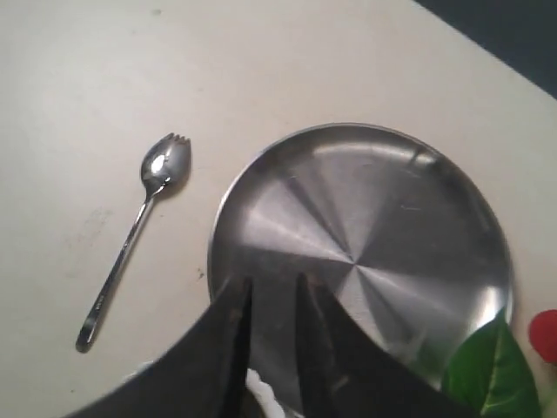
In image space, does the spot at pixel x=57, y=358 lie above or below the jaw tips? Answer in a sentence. The spot at pixel x=57, y=358 appears below the jaw tips in the image.
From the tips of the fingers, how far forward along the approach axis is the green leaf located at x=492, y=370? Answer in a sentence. Along the tool axis, the green leaf located at x=492, y=370 sits beyond the tool tip by 0.139m.
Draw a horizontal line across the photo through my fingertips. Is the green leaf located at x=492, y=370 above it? No.
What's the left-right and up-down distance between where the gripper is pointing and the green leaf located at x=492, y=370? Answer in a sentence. You point straight at the green leaf located at x=492, y=370 after moving 0.153m to the right and 0.153m down.
